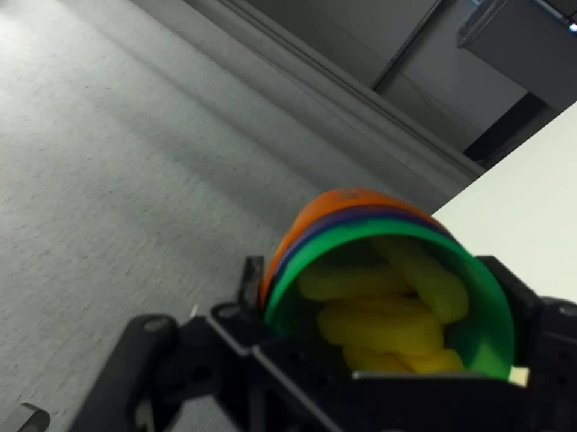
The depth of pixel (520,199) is 67.3 centimeters.
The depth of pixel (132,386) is 9.0 centimeters.
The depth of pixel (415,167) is 208.7 centimeters.
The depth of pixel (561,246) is 52.8 centimeters.
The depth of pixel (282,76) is 203.9 centimeters.
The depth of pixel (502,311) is 13.6 centimeters.
